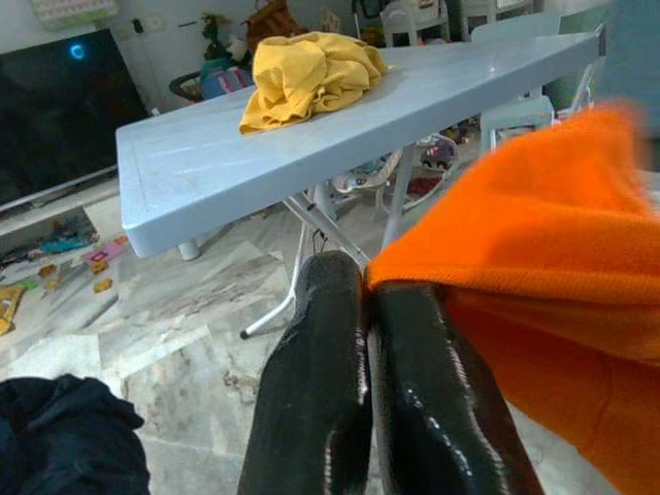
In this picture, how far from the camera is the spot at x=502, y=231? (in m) 0.084m
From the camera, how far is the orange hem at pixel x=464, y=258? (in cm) 8.2cm
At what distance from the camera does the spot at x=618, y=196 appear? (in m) 0.095m
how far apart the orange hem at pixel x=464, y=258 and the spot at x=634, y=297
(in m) 0.029m
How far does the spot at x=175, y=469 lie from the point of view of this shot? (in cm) 101.0cm
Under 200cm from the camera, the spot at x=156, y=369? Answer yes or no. Yes
